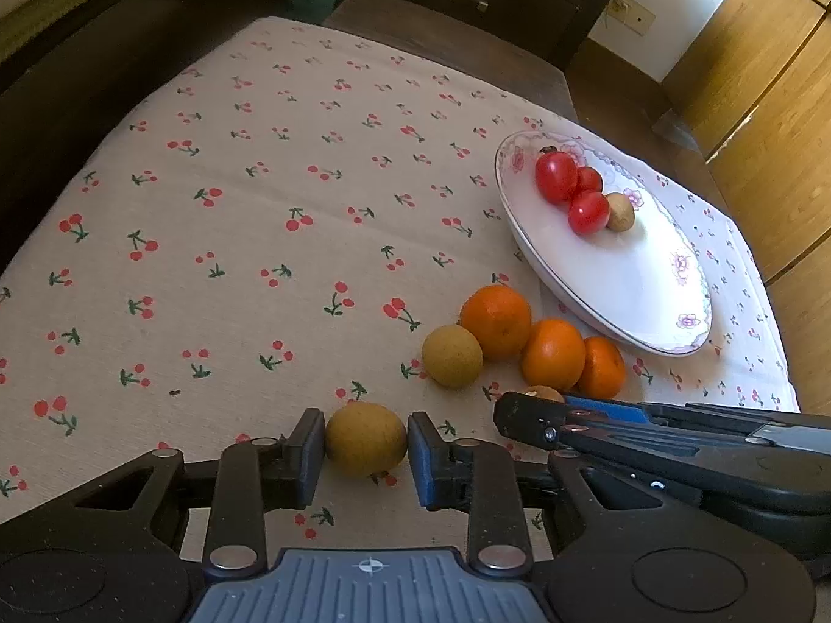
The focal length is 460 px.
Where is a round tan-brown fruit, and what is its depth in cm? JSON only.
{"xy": [363, 434], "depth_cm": 14.0}
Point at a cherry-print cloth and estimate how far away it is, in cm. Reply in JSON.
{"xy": [258, 250], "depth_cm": 20.2}
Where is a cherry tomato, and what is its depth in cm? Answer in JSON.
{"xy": [555, 173], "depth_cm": 27.2}
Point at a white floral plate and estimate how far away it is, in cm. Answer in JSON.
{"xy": [637, 286], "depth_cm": 27.4}
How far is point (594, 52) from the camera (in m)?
1.085
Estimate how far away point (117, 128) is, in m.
0.217
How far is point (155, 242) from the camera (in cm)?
18.6
